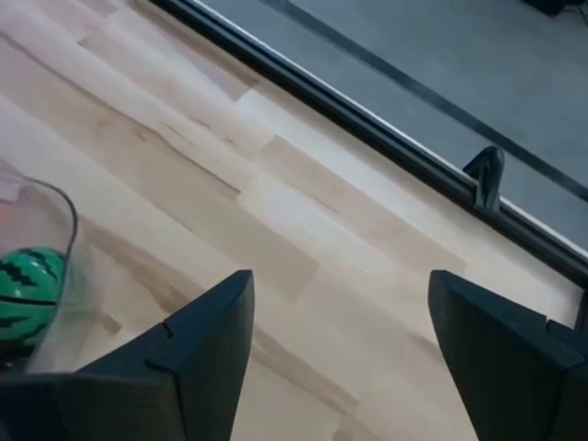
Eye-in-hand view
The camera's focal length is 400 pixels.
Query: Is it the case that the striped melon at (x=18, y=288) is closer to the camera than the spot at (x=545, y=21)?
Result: yes
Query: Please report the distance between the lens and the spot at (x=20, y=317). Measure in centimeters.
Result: 24.2 cm
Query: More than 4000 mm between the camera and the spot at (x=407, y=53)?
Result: no
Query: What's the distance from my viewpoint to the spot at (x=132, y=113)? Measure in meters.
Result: 0.382 m
